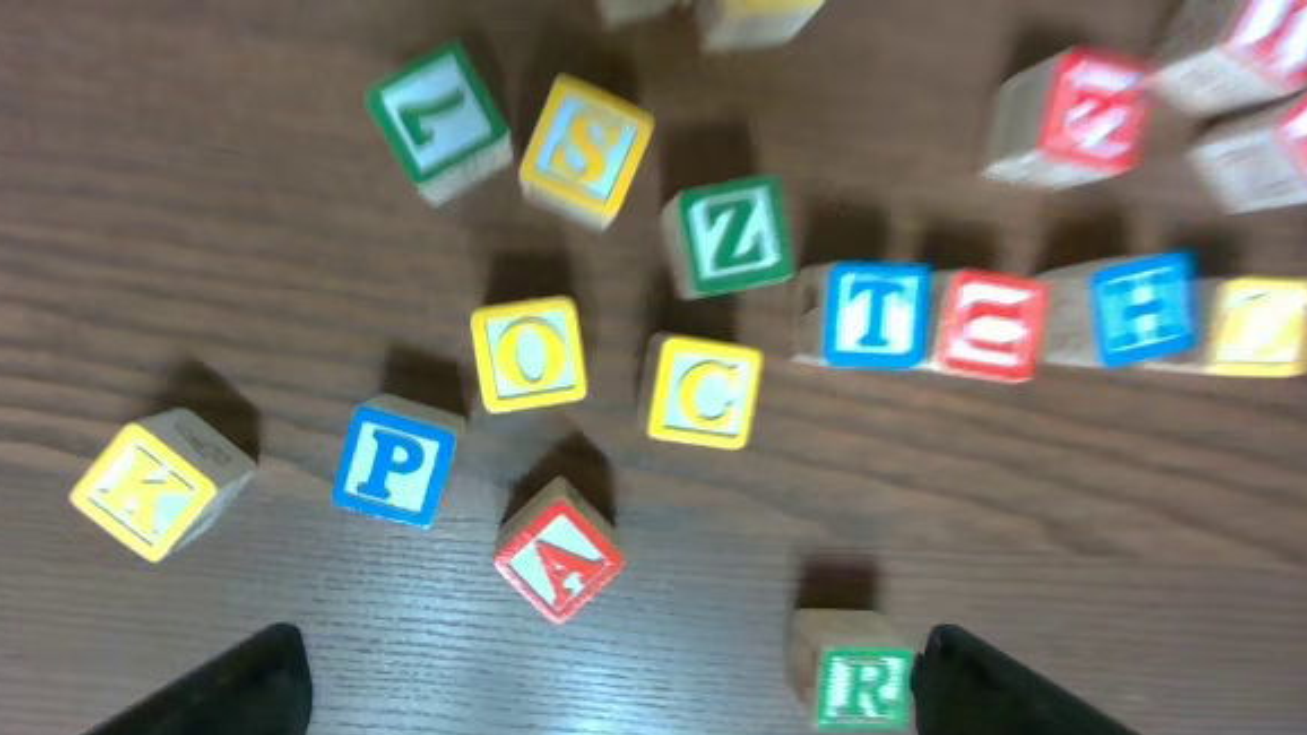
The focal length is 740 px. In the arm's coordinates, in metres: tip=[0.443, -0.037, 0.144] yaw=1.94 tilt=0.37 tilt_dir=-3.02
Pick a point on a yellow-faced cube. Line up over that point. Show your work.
Yellow-faced cube: at (593, 132)
Spot straight below the gripper: (561, 465)
Error right in the picture: about 0.007 m
Error up in the picture: about 0.099 m
Picture right, in the arm's axes = (cos(yaw), sin(yaw)) = (cos(1.94), sin(1.94)) = (-0.361, 0.933)
Picture up, in the arm's axes = (-sin(yaw), cos(yaw)) = (-0.933, -0.361)
Move = error right * picture right + error up * picture up = 0.007 * (-0.361, 0.933) + 0.099 * (-0.933, -0.361) = (-0.095, -0.029) m
New position = tip + move = (0.443, -0.037) + (-0.095, -0.029) = (0.348, -0.066) m
Distance to move = sqrt((-0.095)^2 + (-0.029)^2) = 0.099 m
Already lined up (within 0.02 m)? 0.099 >= 0.02, so no
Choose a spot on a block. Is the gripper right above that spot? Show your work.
Block: at (166, 476)
Spot straight below the gripper: (561, 465)
Error right in the picture: about -0.114 m
Error up in the picture: about 0.003 m
Picture right, in the arm's axes = (cos(yaw), sin(yaw)) = (cos(1.94), sin(1.94)) = (-0.361, 0.933)
Picture up, in the arm's axes = (-sin(yaw), cos(yaw)) = (-0.933, -0.361)
Move = error right * picture right + error up * picture up = -0.114 * (-0.361, 0.933) + 0.003 * (-0.933, -0.361) = (0.038, -0.107) m
New position = tip + move = (0.443, -0.037) + (0.038, -0.107) = (0.481, -0.144) m
Distance to move = sqrt(0.038^2 + (-0.107)^2) = 0.114 m
Lined up (within 0.02 m)? 0.114 >= 0.02, so no
